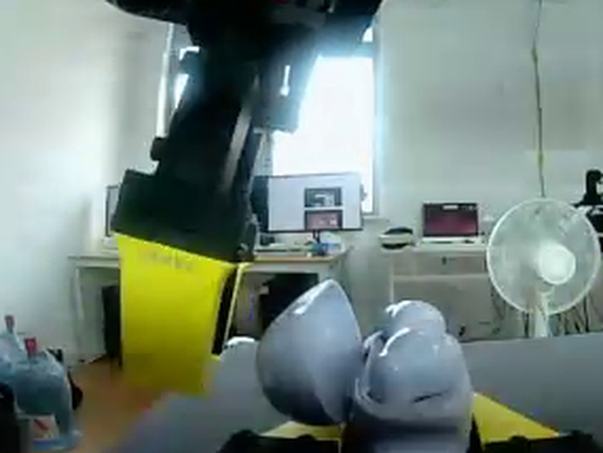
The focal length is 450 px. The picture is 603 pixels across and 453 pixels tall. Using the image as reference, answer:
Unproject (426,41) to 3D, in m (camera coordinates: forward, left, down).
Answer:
(2.700, -0.781, -1.241)

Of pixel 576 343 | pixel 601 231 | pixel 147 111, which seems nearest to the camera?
pixel 576 343

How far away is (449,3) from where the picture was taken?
2.63 meters

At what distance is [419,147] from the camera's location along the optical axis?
273.3 centimetres

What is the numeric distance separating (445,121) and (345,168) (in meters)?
0.72

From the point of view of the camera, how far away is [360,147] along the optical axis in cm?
289.2

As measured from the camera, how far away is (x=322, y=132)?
2.98m

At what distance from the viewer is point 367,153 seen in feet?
9.44

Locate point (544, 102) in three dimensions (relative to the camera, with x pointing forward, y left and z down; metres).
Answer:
(2.474, -1.527, -0.817)

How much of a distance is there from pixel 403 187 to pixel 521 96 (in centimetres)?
98.6

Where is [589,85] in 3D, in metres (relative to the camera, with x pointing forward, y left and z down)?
(2.366, -1.833, -0.952)

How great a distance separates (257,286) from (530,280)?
202.2cm

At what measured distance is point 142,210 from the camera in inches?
3.26

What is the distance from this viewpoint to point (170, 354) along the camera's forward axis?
0.09m

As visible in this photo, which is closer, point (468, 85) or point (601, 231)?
point (601, 231)

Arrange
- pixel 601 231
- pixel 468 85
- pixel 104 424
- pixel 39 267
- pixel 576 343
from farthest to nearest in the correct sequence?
pixel 468 85 > pixel 39 267 > pixel 104 424 > pixel 601 231 > pixel 576 343

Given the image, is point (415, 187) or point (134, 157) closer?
point (415, 187)

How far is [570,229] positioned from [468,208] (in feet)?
4.43

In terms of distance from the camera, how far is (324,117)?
2.97 m

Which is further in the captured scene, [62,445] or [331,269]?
[331,269]

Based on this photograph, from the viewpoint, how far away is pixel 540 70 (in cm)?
247.1

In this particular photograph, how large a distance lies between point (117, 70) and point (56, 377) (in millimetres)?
2312

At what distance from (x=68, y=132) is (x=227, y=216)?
3054mm
